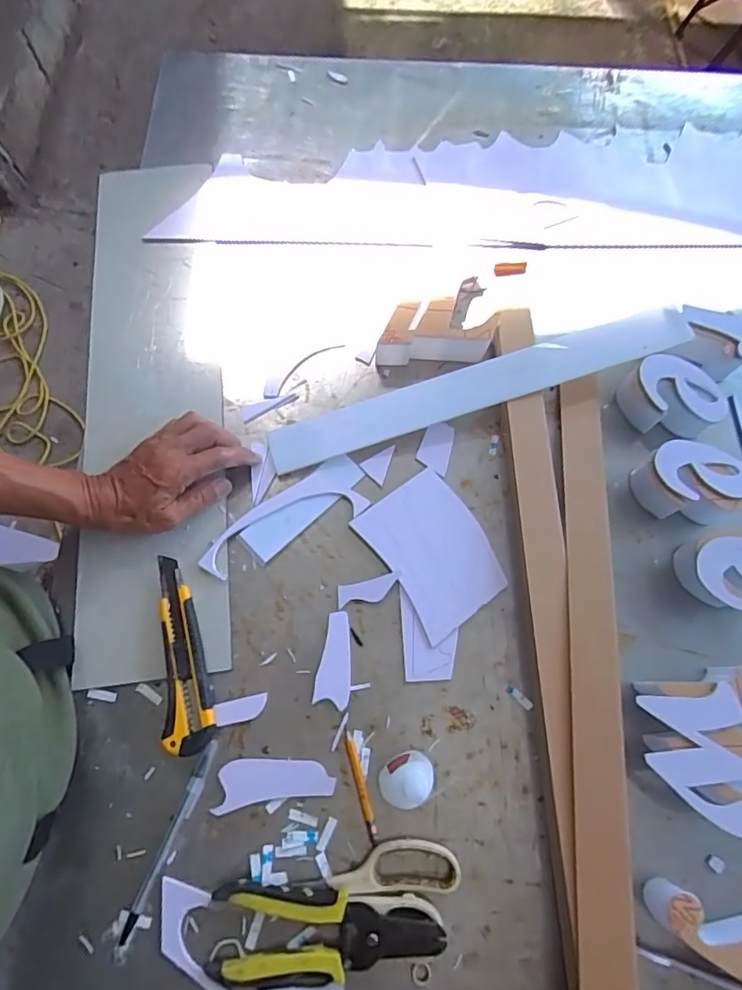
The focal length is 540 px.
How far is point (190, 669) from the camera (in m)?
0.462
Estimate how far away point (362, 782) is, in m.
0.444
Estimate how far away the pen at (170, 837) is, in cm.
43.0
